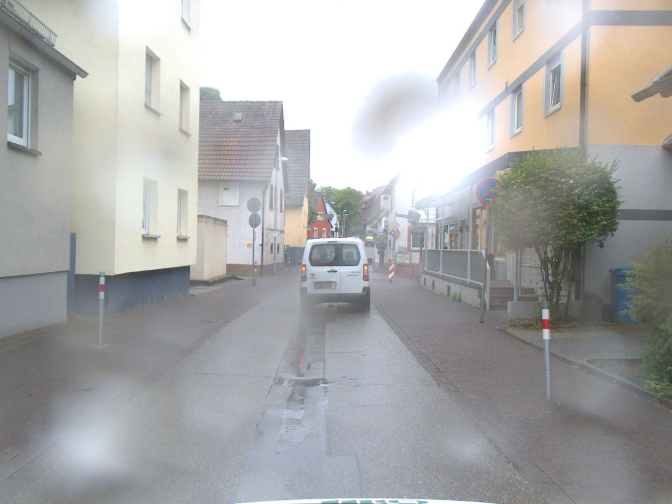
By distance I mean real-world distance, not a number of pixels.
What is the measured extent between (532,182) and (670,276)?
5.80 m

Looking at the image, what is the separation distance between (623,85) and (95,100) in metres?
10.7

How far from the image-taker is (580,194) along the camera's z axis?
12.3m

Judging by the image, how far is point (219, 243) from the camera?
2959 cm

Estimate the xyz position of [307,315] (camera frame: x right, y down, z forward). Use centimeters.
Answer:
(-68, 146, 1627)

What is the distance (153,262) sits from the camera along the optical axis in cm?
1595

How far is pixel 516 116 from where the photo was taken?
20158 mm

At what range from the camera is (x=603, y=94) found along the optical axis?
14001 millimetres

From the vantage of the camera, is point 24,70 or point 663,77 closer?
point 663,77

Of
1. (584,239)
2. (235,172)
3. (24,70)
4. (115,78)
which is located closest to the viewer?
(24,70)

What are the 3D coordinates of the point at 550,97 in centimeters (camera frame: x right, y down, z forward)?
(537, -369, 1691)

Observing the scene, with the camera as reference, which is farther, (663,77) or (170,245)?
(170,245)

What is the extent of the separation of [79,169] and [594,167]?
9899 millimetres

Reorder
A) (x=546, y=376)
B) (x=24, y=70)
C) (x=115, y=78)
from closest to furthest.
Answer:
1. (x=546, y=376)
2. (x=24, y=70)
3. (x=115, y=78)

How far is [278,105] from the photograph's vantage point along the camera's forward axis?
41135 millimetres

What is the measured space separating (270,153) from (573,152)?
27.6 m

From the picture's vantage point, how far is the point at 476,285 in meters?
17.8

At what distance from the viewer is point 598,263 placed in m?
14.0

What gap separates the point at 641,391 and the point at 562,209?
18.8 ft

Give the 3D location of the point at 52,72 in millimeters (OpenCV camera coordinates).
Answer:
(-4742, -2873, 11353)

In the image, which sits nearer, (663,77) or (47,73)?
(663,77)

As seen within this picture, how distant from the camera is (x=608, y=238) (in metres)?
14.0

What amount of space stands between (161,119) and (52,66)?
5035 mm
